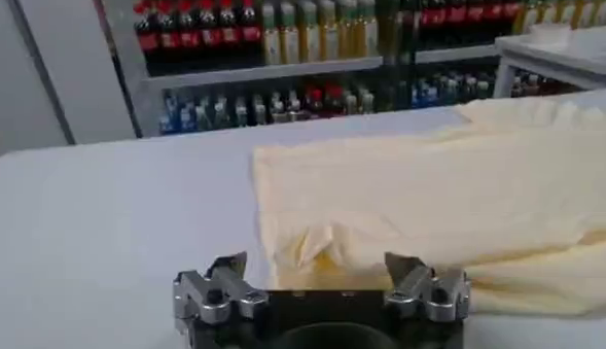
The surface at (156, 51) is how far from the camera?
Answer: Close to 1.18 m.
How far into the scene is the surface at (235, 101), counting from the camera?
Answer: Close to 1.39 m.
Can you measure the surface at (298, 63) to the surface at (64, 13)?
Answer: The distance is about 1.22 m.
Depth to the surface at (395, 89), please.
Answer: Looks like 1.29 m.
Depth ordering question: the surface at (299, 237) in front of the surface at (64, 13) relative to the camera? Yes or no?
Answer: Yes.
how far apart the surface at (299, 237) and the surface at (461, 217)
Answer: Somewhere around 0.16 m.
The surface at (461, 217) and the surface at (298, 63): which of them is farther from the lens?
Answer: I think the surface at (298, 63).
